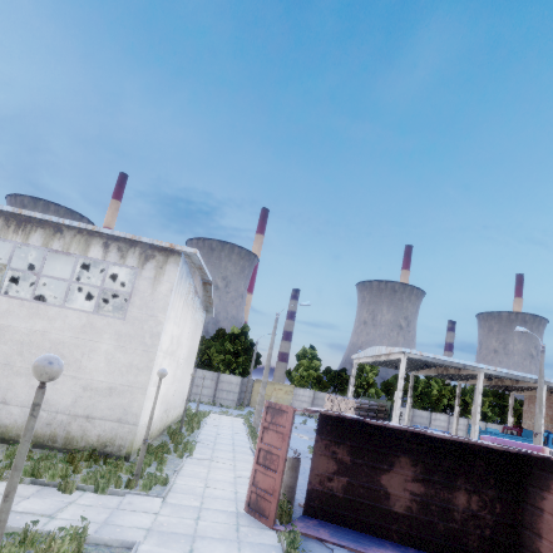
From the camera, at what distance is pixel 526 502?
29.2 ft

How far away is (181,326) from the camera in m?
20.1

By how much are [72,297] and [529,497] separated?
31.0 m

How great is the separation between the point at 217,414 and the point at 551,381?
1156 inches

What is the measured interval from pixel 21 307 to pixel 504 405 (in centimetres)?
7066

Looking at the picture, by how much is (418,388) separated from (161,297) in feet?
185

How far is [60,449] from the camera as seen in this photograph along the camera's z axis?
1407cm

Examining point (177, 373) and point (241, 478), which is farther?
point (177, 373)

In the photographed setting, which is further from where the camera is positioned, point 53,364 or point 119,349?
point 119,349

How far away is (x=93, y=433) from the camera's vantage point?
46.9ft

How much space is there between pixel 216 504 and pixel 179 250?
30.0 ft

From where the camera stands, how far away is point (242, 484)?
44.9 ft

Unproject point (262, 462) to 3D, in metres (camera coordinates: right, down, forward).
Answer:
(-0.36, 5.15, 10.67)

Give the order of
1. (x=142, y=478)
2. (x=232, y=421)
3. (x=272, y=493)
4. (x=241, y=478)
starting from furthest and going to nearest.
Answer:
(x=232, y=421) > (x=241, y=478) > (x=142, y=478) > (x=272, y=493)

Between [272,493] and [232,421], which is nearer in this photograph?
[272,493]

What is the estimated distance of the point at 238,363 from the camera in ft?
164

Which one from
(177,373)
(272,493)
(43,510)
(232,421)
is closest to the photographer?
(43,510)

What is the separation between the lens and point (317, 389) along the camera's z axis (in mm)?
63312

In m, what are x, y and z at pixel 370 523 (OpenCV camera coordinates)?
(2.57, 6.76, 10.22)

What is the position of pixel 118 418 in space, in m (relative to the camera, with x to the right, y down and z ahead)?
(-5.64, 5.19, 14.51)

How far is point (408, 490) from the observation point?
33.2 feet

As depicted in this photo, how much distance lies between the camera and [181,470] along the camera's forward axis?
46.6ft

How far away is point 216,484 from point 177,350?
337 inches
